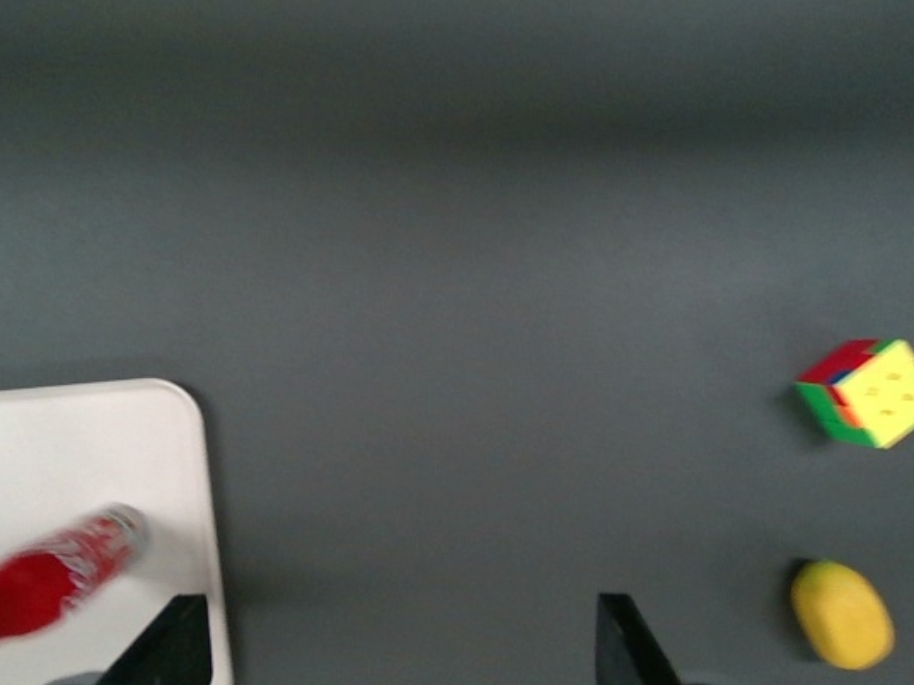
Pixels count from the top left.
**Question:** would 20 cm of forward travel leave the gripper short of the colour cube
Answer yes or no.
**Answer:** yes

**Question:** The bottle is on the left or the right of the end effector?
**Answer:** left

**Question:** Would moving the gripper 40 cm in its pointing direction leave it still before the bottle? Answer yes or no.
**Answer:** no

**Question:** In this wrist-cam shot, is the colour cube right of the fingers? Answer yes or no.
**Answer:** yes

